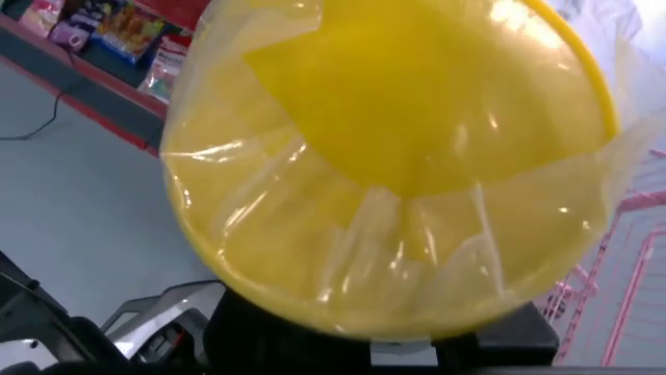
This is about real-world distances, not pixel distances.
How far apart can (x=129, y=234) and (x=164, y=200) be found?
0.170 metres

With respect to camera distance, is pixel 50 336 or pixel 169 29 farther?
pixel 169 29

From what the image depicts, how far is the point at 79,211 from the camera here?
49.17 inches

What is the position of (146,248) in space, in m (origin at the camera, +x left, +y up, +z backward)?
(0.644, -0.211, -1.187)

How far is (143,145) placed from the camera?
124.0 cm

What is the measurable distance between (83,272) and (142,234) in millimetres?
235

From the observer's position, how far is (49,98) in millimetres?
1387

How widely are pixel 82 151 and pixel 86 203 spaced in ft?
0.701

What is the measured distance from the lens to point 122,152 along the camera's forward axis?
1292 mm

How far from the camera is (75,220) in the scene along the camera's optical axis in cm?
124.3

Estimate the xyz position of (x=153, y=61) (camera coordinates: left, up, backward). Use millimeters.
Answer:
(416, 294, -796)

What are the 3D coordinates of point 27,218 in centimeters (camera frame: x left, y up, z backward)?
(112.6, -11.2, -126.3)

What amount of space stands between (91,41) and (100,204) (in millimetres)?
635

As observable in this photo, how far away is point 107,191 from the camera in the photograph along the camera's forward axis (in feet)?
4.131

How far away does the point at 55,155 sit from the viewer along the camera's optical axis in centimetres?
131.8

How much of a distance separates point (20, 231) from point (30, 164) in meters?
0.263

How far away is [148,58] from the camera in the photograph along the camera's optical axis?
819mm

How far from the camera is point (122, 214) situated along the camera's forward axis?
4.038ft

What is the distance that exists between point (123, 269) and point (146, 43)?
77.4 centimetres

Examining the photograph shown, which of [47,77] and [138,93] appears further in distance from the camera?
[47,77]

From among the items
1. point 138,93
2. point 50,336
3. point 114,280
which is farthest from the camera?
point 114,280

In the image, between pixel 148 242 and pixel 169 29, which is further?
pixel 148 242

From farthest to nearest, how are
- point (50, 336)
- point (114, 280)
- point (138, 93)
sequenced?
point (114, 280), point (138, 93), point (50, 336)
